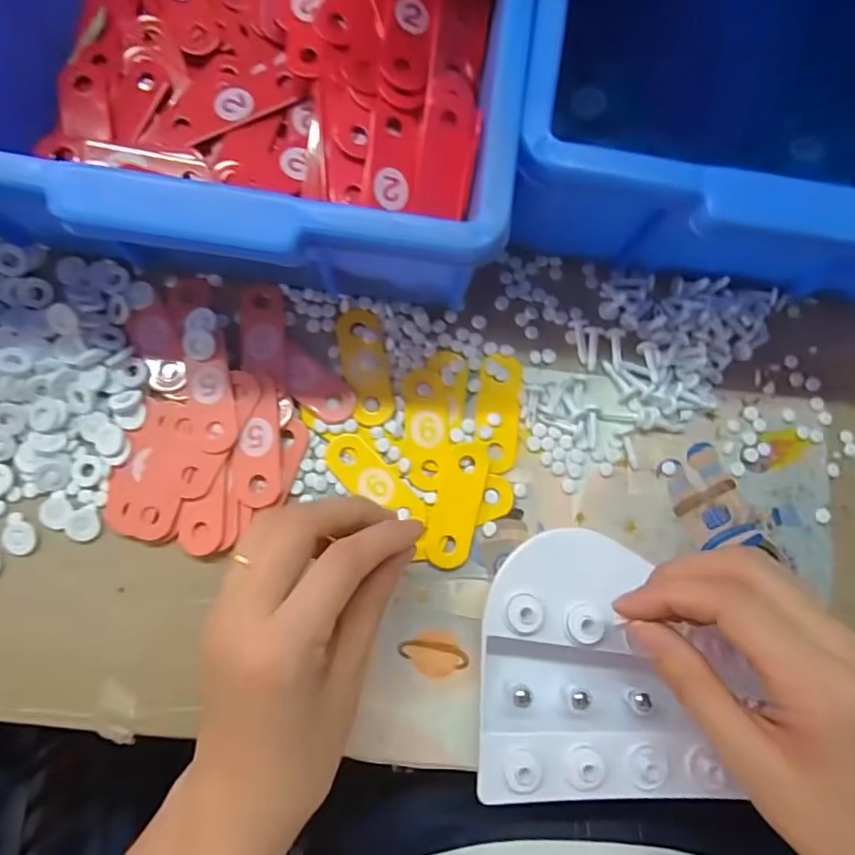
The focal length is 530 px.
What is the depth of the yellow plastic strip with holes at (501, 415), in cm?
28.6
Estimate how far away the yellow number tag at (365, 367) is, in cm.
28.3
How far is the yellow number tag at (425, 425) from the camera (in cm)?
28.1
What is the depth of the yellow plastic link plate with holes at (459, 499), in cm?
27.5
